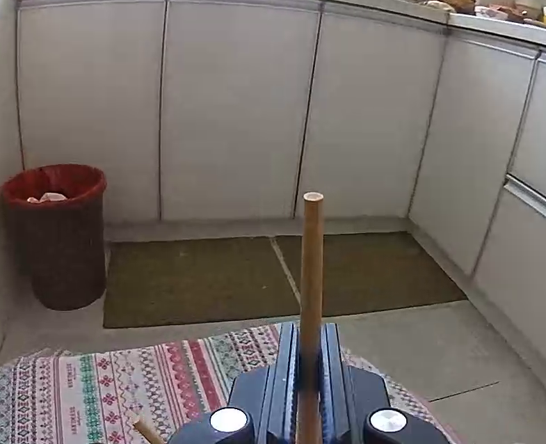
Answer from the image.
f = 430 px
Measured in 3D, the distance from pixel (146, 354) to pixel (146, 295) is 546 millimetres.
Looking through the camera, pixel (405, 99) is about 1189 millimetres away.
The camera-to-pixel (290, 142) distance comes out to 1185 millimetres.
